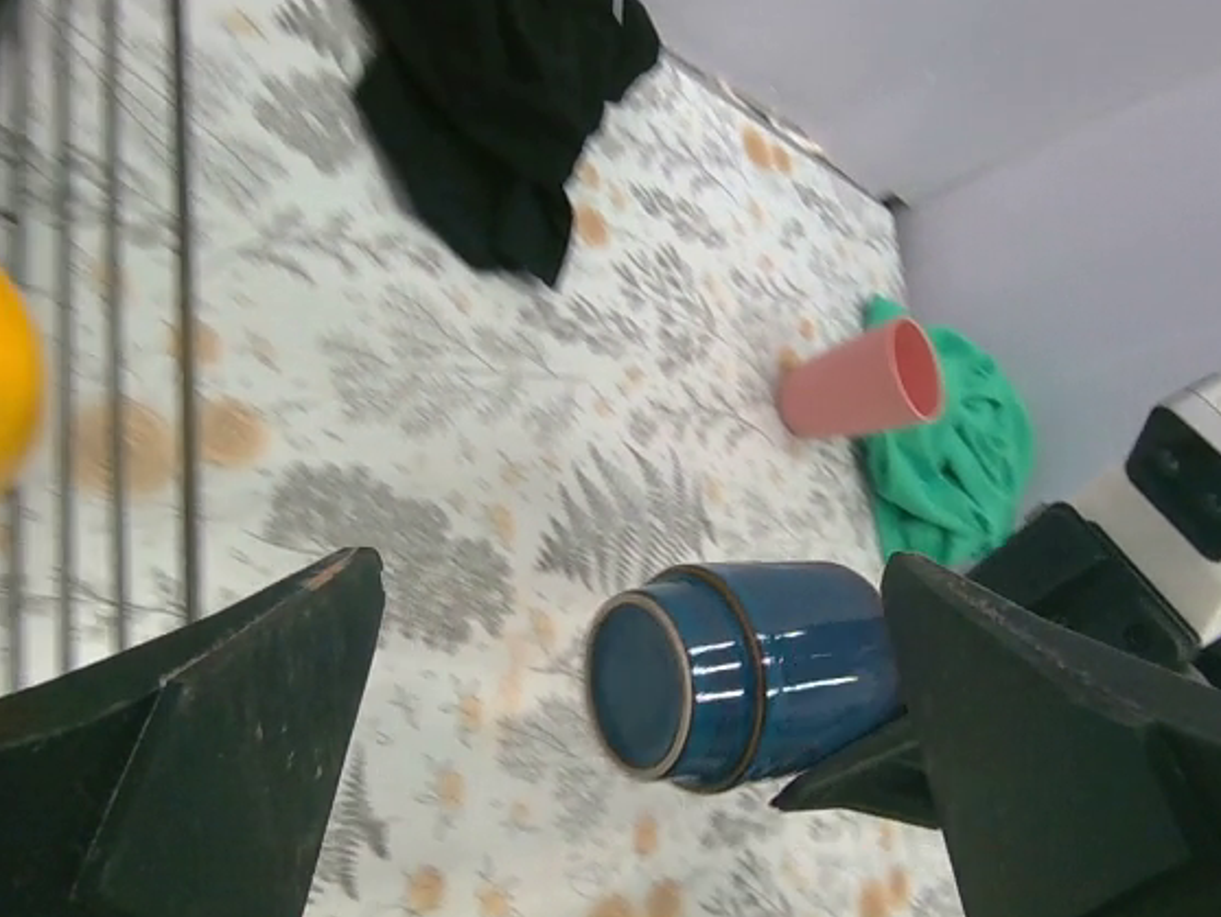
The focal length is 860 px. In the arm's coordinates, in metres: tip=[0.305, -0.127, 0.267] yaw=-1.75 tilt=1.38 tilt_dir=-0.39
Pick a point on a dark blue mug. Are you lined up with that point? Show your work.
Dark blue mug: pixel (736, 672)
Spot straight below the gripper: (123, 699)
Error right in the picture ≈ 0.073 m
Error up in the picture ≈ -0.004 m
Picture right, in the arm's axes = (cos(yaw), sin(yaw)) = (cos(-1.75), sin(-1.75)) = (-0.178, -0.984)
Picture up, in the arm's axes = (-sin(yaw), cos(yaw)) = (0.984, -0.178)
Move = error right * picture right + error up * picture up = 0.073 * (-0.178, -0.984) + (-0.004) * (0.984, -0.178) = (-0.017, -0.071) m
New position = tip + move = (0.305, -0.127) + (-0.017, -0.071) = (0.288, -0.198) m
Distance to move = sqrt((-0.017)^2 + (-0.071)^2) = 0.073 m
Lined up (within 0.02 m)? 0.073 >= 0.02, so no
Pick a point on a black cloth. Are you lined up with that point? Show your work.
Black cloth: pixel (508, 49)
Spot straight below the gripper: (123, 699)
Error right in the picture ≈ 0.090 m
Error up in the picture ≈ 0.343 m
Picture right, in the arm's axes = (cos(yaw), sin(yaw)) = (cos(-1.75), sin(-1.75)) = (-0.178, -0.984)
Picture up, in the arm's axes = (-sin(yaw), cos(yaw)) = (0.984, -0.178)
Move = error right * picture right + error up * picture up = 0.090 * (-0.178, -0.984) + 0.343 * (0.984, -0.178) = (0.321, -0.150) m
New position = tip + move = (0.305, -0.127) + (0.321, -0.150) = (0.626, -0.277) m
Distance to move = sqrt(0.321^2 + (-0.150)^2) = 0.354 m
Lined up (within 0.02 m)? 0.354 >= 0.02, so no
